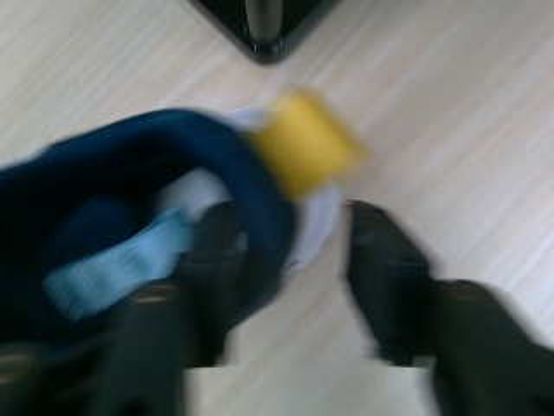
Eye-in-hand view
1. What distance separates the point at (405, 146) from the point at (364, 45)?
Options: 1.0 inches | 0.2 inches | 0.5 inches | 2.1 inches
2.1 inches
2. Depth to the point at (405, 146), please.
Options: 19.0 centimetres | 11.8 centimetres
19.0 centimetres
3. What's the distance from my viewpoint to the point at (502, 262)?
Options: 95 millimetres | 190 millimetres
190 millimetres
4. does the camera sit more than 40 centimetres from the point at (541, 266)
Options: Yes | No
No
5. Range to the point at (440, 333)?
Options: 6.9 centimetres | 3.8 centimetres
6.9 centimetres
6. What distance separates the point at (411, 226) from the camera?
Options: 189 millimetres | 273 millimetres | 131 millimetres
189 millimetres
